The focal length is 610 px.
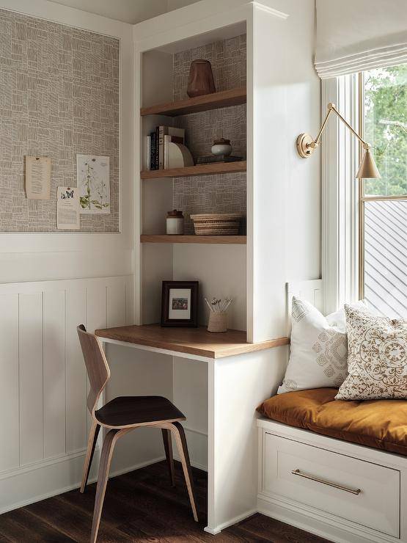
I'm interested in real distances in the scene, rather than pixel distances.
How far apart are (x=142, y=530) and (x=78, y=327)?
936mm

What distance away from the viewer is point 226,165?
2902 mm

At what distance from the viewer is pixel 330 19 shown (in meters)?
3.04

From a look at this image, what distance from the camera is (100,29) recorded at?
317 centimetres

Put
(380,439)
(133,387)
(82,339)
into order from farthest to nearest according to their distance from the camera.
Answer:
(133,387) > (82,339) > (380,439)

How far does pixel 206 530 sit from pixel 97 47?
2403 millimetres

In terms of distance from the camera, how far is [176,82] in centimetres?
349

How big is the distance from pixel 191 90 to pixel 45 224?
997 mm

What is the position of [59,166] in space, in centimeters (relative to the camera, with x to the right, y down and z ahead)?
(-71, -52, 303)

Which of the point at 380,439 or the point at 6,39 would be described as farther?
the point at 6,39

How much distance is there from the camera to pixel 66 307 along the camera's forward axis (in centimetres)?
306

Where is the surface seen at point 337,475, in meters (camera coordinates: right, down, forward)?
(0.55, 0.84, 2.50)

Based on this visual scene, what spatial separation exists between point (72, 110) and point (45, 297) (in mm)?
949

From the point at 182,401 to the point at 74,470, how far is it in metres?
0.72

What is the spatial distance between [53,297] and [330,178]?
5.00 feet

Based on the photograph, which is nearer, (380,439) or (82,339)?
(380,439)

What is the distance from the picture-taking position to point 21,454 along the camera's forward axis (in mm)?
2912

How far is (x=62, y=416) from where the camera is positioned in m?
3.07

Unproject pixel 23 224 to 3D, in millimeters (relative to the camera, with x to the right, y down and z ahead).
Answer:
(-854, -221, 2893)

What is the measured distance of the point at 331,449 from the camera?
2.51 meters

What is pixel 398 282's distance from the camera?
117 inches

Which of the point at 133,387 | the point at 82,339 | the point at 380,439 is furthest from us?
the point at 133,387
